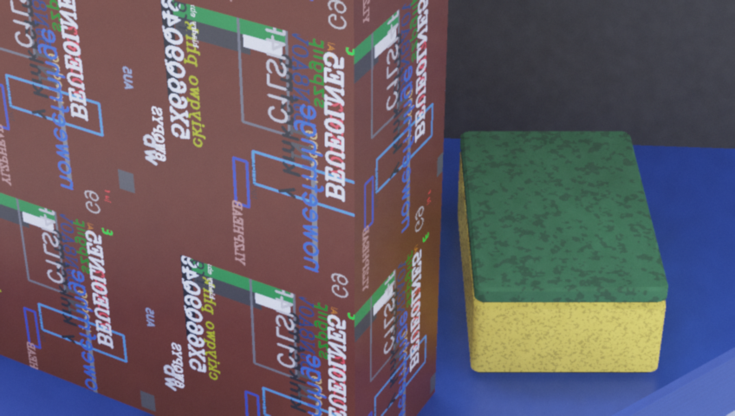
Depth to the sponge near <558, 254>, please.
roughly 52.5 centimeters
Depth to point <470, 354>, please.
roughly 53.4 centimeters
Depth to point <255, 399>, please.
roughly 48.5 centimeters
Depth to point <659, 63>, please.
roughly 62.3 centimeters
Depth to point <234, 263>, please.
roughly 46.0 centimeters
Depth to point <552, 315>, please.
roughly 51.6 centimeters
